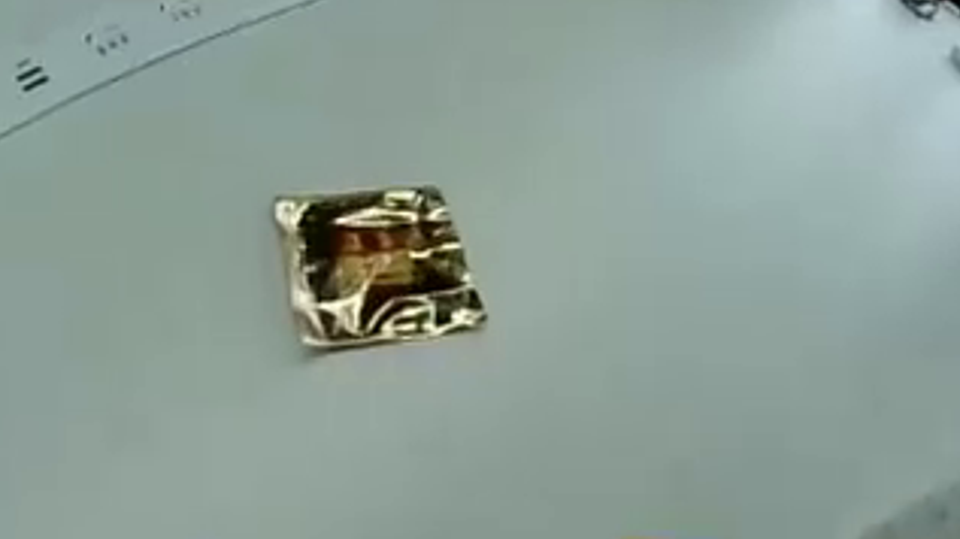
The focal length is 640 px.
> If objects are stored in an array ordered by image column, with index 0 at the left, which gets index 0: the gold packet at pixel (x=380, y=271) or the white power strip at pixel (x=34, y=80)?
The white power strip.
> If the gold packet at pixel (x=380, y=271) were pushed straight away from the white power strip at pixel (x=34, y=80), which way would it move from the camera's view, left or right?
Right.
